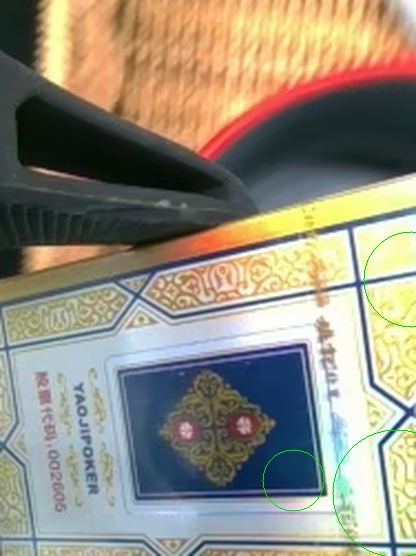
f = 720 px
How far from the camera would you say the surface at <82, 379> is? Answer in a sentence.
The z-distance from the camera to the surface at <82, 379> is 11.2 cm.

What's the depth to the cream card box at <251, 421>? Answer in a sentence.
The depth of the cream card box at <251, 421> is 9.4 cm.

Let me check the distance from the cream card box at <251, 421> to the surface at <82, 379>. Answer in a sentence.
The distance of the cream card box at <251, 421> from the surface at <82, 379> is about 3.1 cm.

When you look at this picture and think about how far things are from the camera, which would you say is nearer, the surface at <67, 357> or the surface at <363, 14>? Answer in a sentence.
Weighing the surface at <67, 357> against the surface at <363, 14> for camera distance, the nearer is the surface at <67, 357>.

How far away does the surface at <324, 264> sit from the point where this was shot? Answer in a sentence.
Measured from the camera, the surface at <324, 264> is 9.1 cm away.

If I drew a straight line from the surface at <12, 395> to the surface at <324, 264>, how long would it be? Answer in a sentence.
The vector from the surface at <12, 395> to the surface at <324, 264> has a length of 6.1 cm.

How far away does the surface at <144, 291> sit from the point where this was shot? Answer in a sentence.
In this image, the depth of the surface at <144, 291> is roughly 10.6 cm.

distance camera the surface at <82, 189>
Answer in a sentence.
The camera is separated from the surface at <82, 189> by 8.2 cm.

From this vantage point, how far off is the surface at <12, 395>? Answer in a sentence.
In camera coordinates, the surface at <12, 395> has a depth of 12.1 cm.

